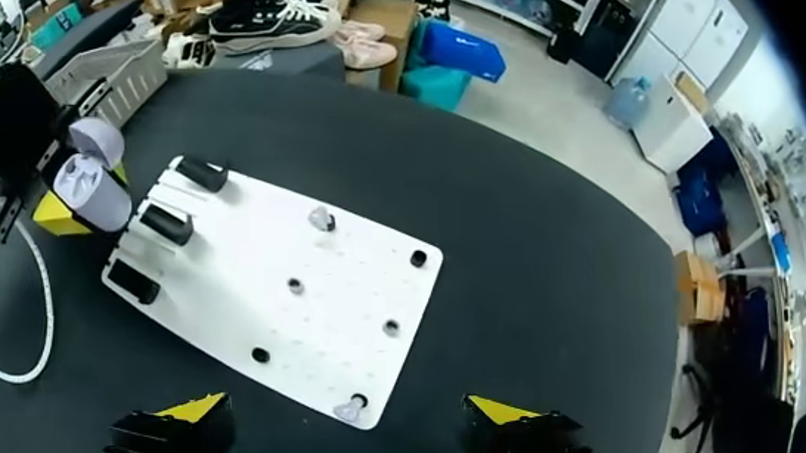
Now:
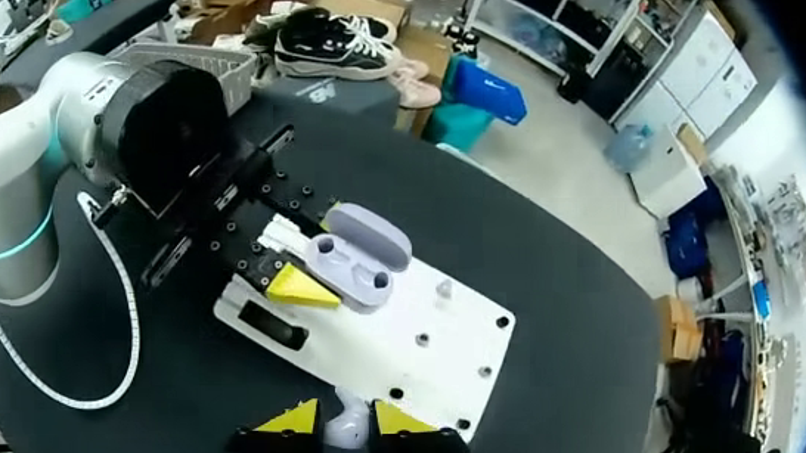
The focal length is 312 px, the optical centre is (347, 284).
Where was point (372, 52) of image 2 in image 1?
[305, 16]
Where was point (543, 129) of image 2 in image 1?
[536, 90]
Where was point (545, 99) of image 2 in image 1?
[535, 61]
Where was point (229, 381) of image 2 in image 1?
[111, 344]
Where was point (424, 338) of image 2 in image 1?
[295, 284]
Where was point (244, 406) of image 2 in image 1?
[121, 369]
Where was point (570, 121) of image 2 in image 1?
[564, 81]
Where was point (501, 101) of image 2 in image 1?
[475, 57]
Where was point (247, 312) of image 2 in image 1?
[114, 271]
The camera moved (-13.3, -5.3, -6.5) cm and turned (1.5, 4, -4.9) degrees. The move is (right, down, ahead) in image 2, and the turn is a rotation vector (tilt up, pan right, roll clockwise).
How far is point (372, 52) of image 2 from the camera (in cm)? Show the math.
Match in image 1: (305, 16)
Lens distortion: too large to triangulate
Estimated depth ~ 56.0 cm
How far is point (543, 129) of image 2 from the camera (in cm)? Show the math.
Match in image 1: (536, 90)
Lens distortion: too large to triangulate
Estimated depth ~ 164.3 cm
